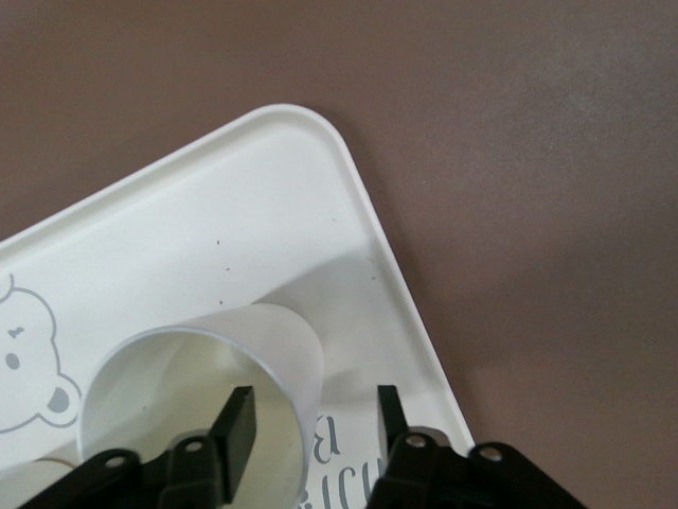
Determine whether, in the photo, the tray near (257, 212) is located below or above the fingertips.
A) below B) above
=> B) above
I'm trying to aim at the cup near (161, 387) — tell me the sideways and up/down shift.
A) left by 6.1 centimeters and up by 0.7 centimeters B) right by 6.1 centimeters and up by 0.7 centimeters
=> A) left by 6.1 centimeters and up by 0.7 centimeters
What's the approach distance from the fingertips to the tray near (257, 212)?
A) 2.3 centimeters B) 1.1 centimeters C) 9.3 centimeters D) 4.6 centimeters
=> D) 4.6 centimeters
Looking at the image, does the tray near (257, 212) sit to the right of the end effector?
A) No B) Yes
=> A) No
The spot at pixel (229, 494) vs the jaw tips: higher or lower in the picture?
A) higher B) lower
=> B) lower
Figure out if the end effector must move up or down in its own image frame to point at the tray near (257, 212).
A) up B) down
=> A) up
